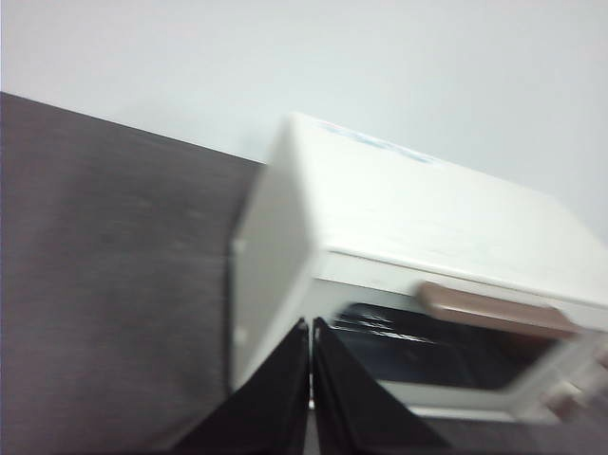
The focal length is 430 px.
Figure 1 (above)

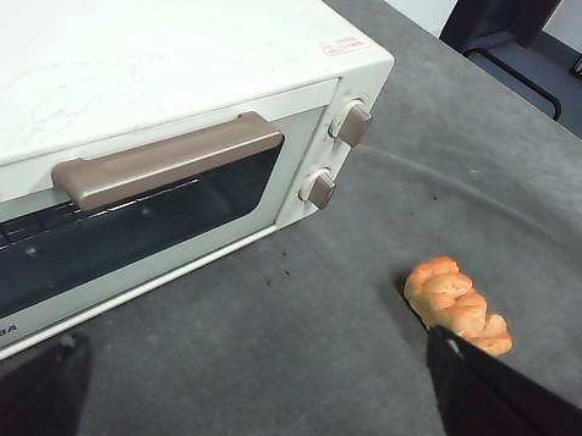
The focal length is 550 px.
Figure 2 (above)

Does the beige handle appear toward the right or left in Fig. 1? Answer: Right.
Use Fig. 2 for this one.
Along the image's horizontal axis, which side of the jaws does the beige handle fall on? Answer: Left.
